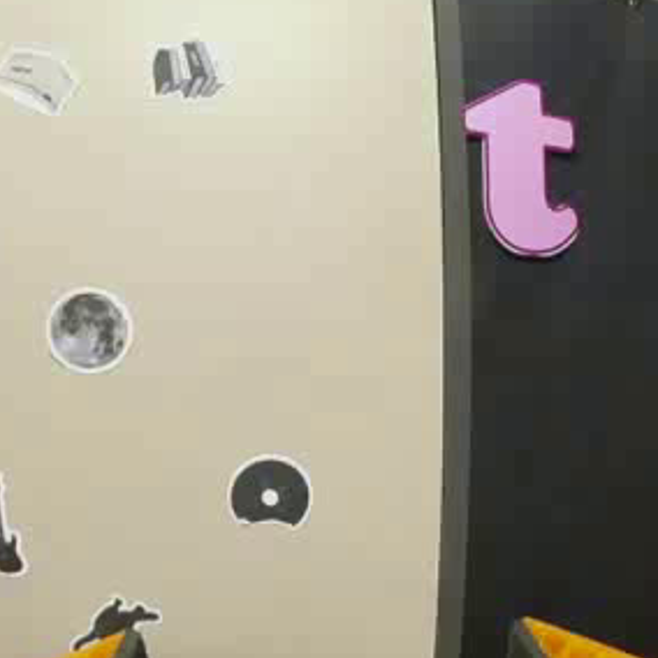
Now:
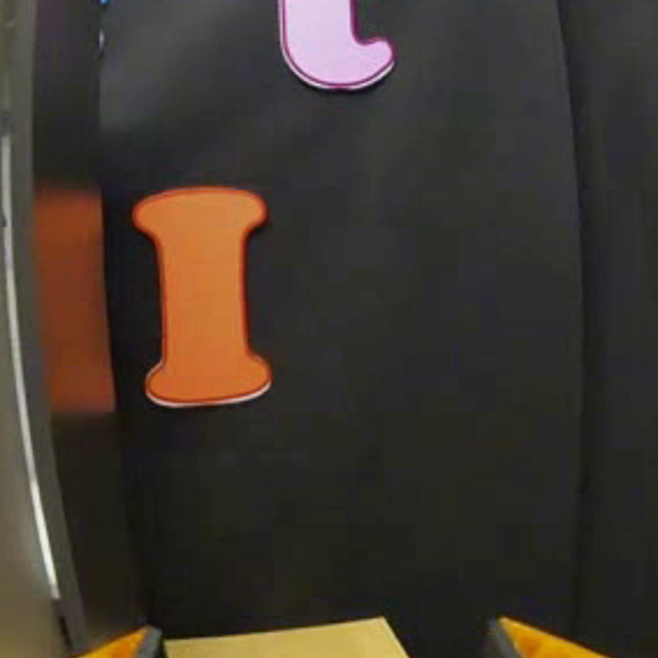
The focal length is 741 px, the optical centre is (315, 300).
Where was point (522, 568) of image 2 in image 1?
out of view
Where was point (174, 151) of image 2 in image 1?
hidden
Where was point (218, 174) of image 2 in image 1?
hidden
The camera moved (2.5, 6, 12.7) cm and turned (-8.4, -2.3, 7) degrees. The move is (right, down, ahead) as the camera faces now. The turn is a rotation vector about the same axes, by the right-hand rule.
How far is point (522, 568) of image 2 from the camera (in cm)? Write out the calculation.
Match in image 1: out of view, so can't triangulate
Depth ≈ 84.8 cm
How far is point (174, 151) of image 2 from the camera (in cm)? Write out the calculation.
Match in image 1: hidden, so can't triangulate
Depth ≈ 74.4 cm
